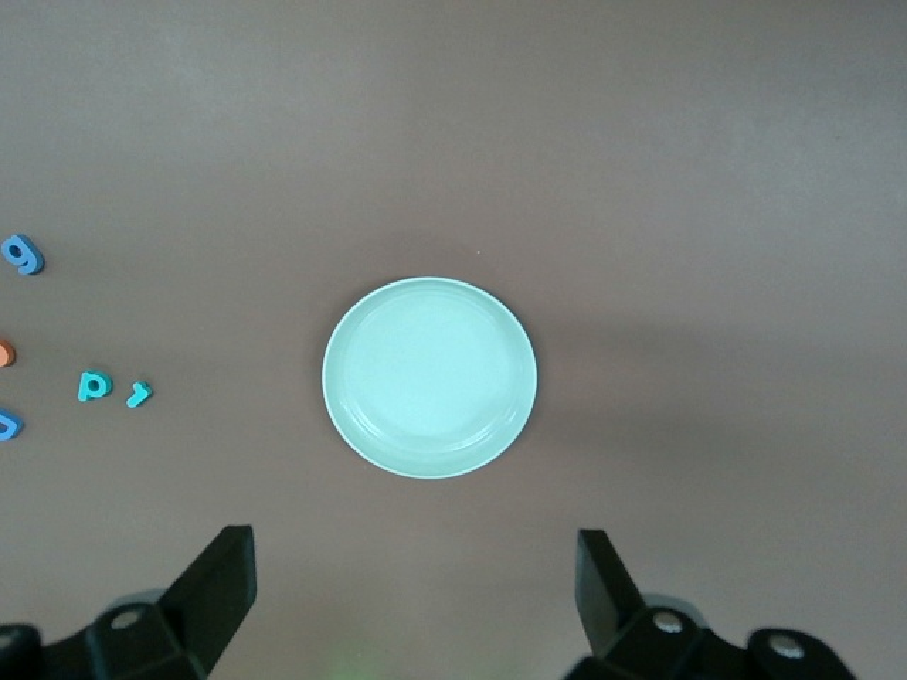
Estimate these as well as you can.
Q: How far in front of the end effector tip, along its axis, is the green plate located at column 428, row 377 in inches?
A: 14.5
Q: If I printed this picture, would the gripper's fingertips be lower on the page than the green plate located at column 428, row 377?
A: yes
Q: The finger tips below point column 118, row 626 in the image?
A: no
